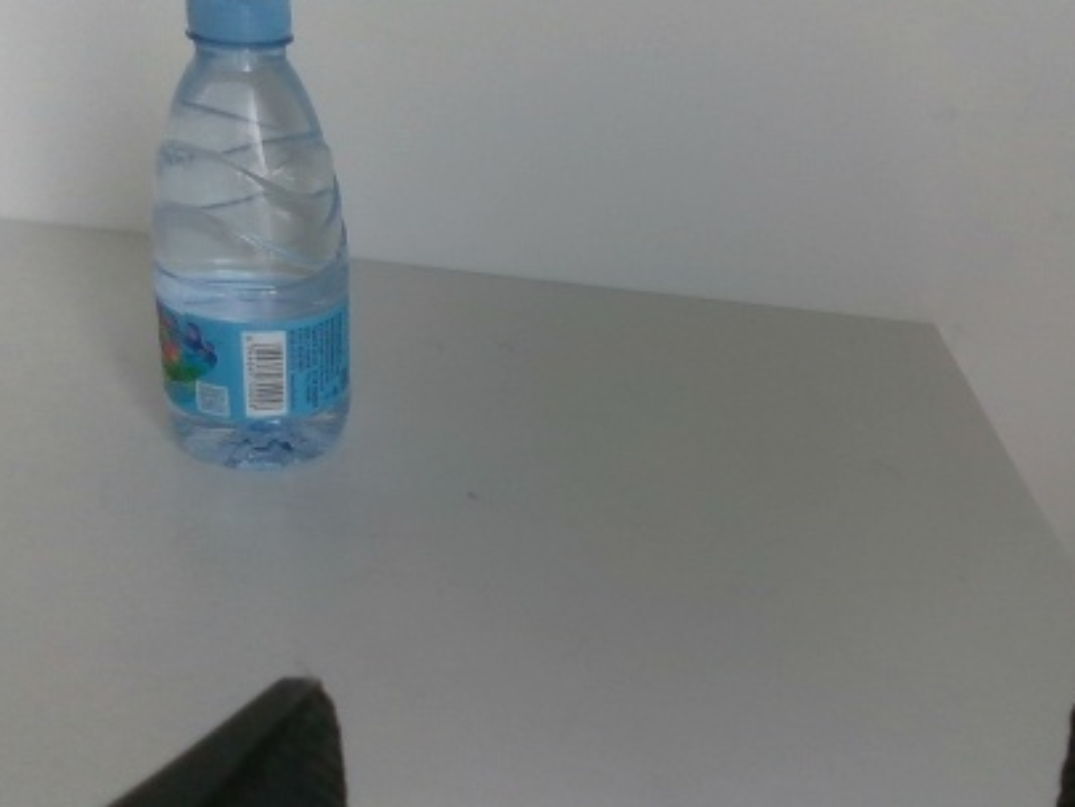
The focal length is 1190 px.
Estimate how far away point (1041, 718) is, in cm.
37.3
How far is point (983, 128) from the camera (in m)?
0.62
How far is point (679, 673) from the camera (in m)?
0.37
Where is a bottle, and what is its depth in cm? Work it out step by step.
Location: (250, 228)
Opposite edges: (154, 223), (342, 223)
Span in the image = 342 - 154 = 188 px
Real span ~ 6.3 cm
Depth = focal length * real span / span in the image = 1190 * 6.3 / 188 = 39.9 cm
